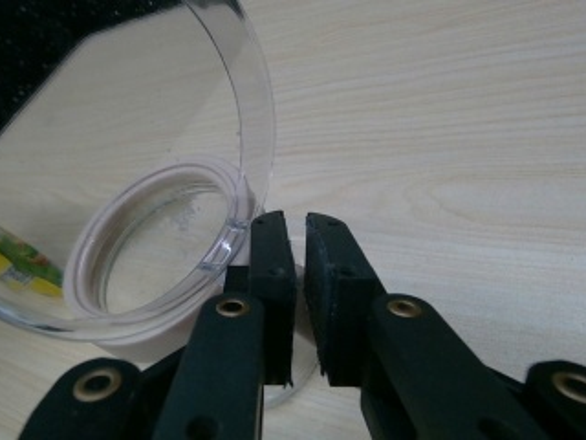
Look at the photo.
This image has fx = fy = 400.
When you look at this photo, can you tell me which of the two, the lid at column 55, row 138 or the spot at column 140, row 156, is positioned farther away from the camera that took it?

the lid at column 55, row 138

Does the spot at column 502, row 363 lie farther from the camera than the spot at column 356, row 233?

no

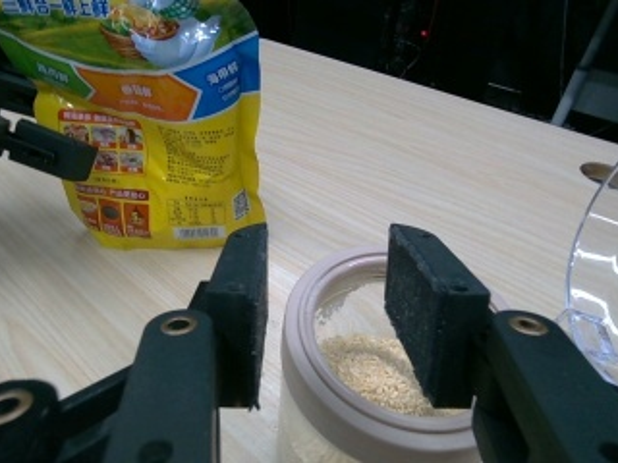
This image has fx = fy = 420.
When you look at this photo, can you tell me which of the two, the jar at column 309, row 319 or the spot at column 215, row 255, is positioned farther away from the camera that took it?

the spot at column 215, row 255

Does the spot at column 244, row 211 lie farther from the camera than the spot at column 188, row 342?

yes

